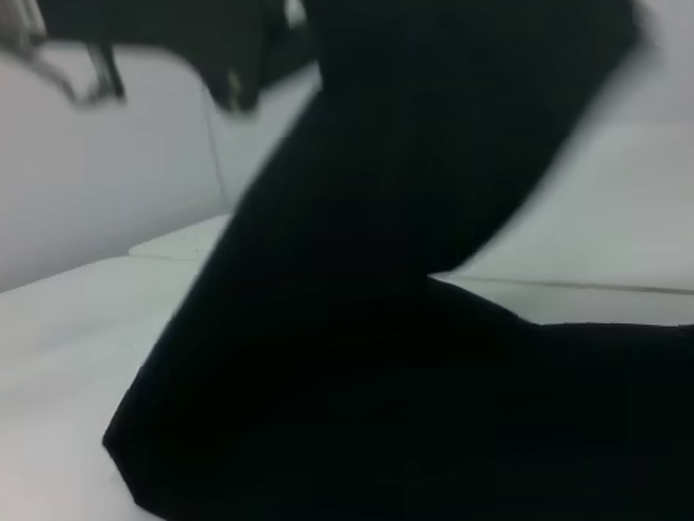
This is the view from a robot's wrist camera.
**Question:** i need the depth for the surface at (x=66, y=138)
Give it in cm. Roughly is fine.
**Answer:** 90 cm

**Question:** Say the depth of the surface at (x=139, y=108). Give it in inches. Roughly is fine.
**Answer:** 38 in

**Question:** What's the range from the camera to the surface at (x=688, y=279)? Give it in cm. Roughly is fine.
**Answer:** 52 cm

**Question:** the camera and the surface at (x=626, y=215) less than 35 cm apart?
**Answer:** no

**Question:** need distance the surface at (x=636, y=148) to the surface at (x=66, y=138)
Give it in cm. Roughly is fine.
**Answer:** 60 cm

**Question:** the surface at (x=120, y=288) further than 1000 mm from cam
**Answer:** no

